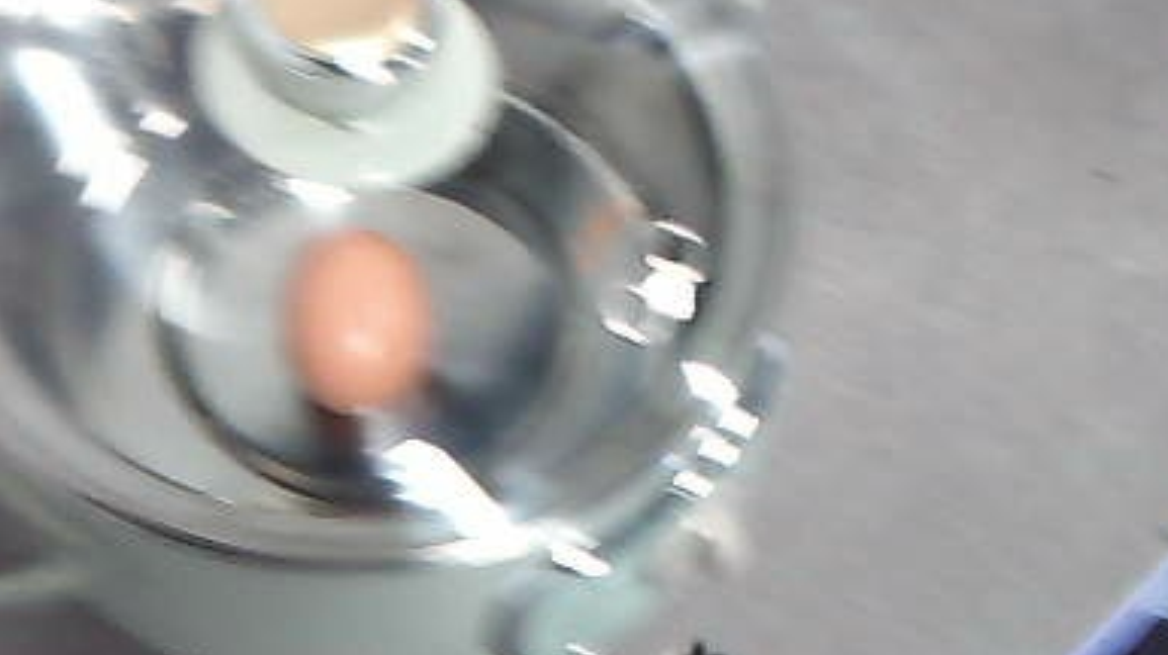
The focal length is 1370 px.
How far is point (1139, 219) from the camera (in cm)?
58.9
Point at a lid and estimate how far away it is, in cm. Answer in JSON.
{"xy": [326, 104], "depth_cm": 32.3}
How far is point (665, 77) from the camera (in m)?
0.428
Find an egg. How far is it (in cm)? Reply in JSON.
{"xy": [359, 301], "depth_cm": 42.4}
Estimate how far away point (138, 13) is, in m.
0.398
